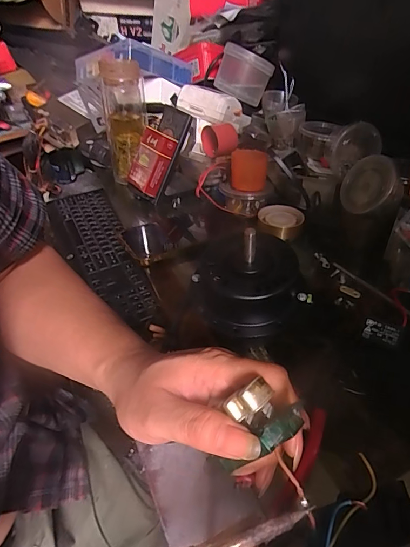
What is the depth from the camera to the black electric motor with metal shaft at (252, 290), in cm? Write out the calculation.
Edge pixels: (249, 227), (249, 340)
Real size across the line of sight ≈ 9.9 cm
Apparent size = 340 - 227 = 113 px
Focal length ≈ 380 px
Distance = focal length · real size / apparent size = 380 · 9.9 / 113 = 33.3 cm
